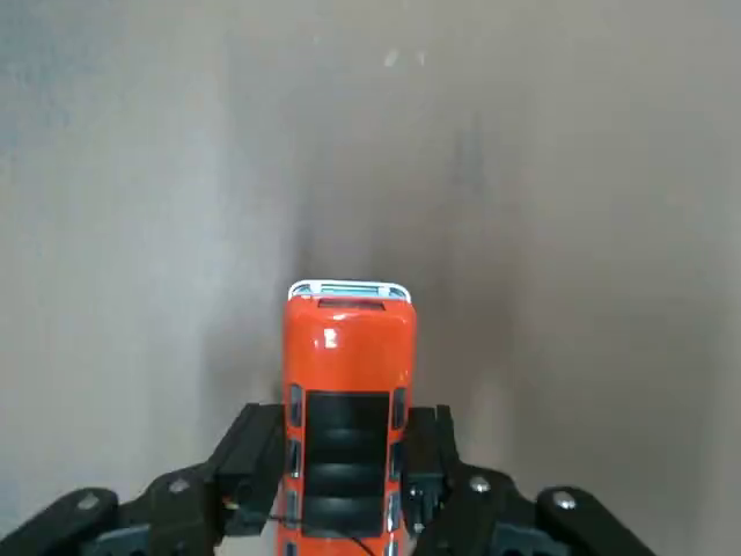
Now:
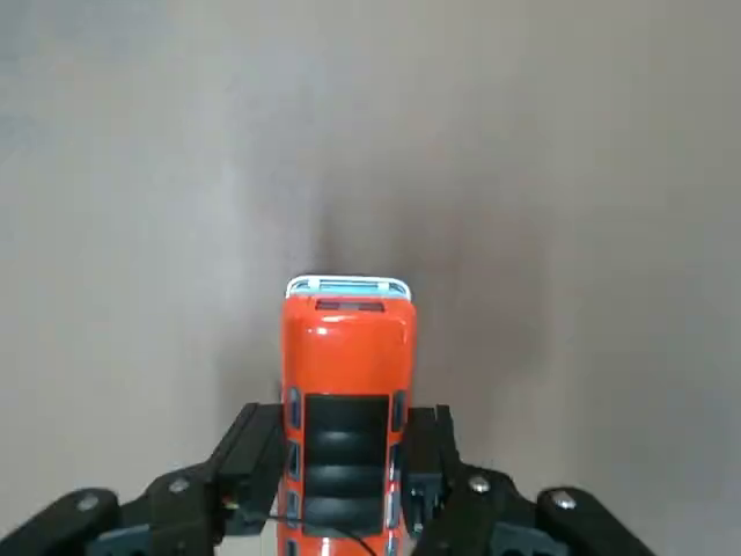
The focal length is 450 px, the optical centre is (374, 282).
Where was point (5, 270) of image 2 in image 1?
out of view
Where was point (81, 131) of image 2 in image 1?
out of view
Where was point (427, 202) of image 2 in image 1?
out of view
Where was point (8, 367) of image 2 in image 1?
out of view
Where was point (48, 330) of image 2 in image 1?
out of view
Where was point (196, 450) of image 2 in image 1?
out of view
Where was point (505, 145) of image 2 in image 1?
out of view
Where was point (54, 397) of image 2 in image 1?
out of view
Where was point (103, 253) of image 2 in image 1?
out of view
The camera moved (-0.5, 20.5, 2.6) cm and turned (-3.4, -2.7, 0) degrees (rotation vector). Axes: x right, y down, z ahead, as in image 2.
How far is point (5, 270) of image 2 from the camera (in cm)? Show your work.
Match in image 1: out of view, so can't triangulate
Estimated depth: about 17.9 cm
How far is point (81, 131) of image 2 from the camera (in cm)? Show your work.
Match in image 1: out of view, so can't triangulate
Estimated depth: about 17.5 cm
